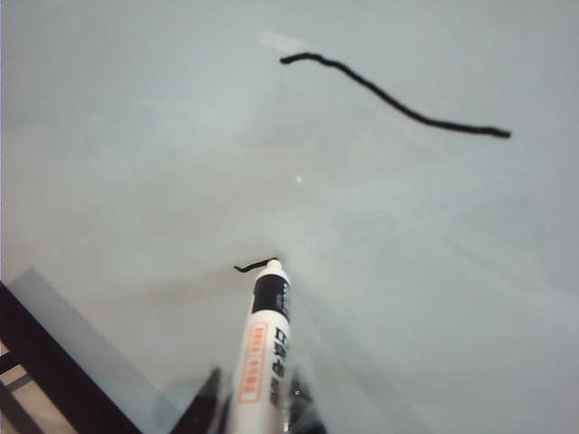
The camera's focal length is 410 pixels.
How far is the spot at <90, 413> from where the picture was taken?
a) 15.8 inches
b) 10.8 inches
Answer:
a)
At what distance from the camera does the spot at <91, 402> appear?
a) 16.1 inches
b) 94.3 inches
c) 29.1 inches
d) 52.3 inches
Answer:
a)
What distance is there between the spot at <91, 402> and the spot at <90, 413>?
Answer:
0.4 inches
